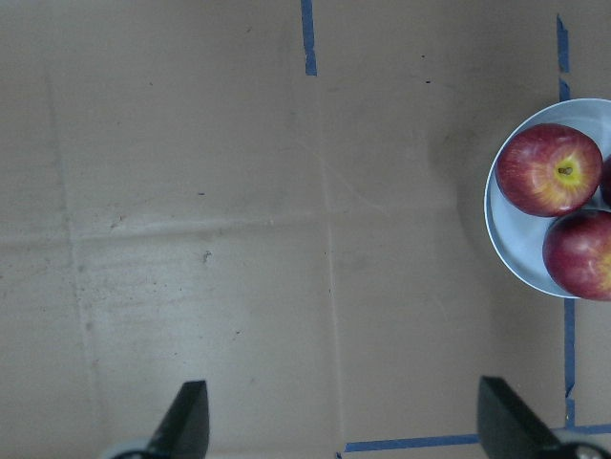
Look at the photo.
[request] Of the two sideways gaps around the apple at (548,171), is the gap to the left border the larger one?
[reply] yes
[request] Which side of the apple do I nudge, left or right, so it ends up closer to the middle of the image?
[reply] right
